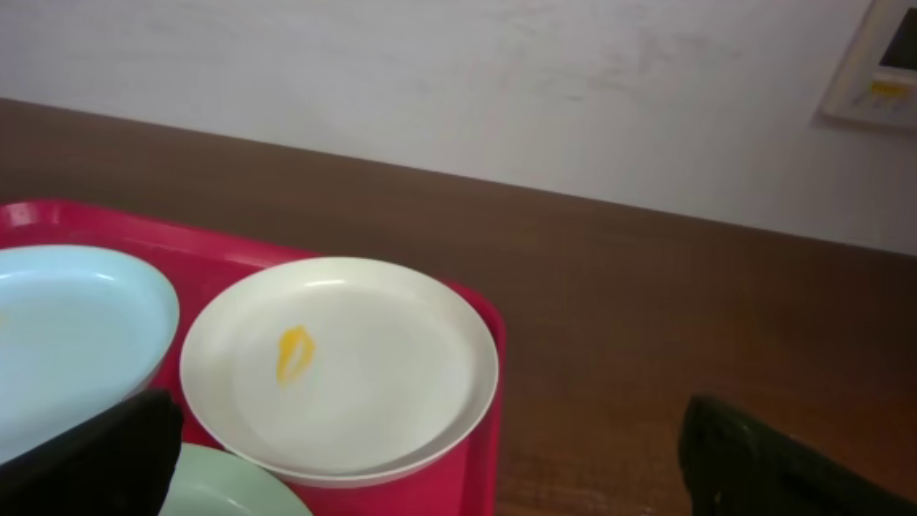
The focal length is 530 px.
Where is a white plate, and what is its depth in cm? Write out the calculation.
Position in the image: (343, 427)
Edges: (181, 372), (497, 372)
Size in the image = 497 - 181 = 316 px
True size ~ 18.5 cm
Depth = focal length * true size / size in the image = 530 * 18.5 / 316 = 31.0 cm
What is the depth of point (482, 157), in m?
0.616
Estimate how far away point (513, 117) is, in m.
0.588
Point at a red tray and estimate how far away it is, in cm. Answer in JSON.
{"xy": [199, 258], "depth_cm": 41.3}
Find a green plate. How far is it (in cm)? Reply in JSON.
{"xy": [222, 487], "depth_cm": 24.3}
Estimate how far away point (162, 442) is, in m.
0.089
